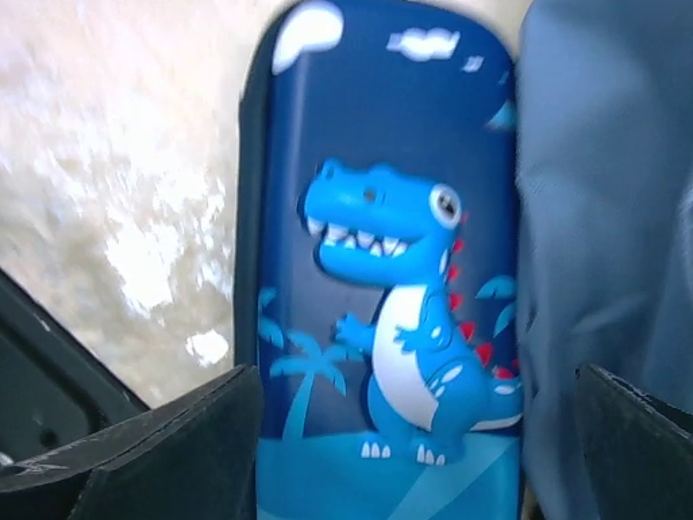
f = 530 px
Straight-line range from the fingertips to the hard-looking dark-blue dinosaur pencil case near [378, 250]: 4.6 centimeters.
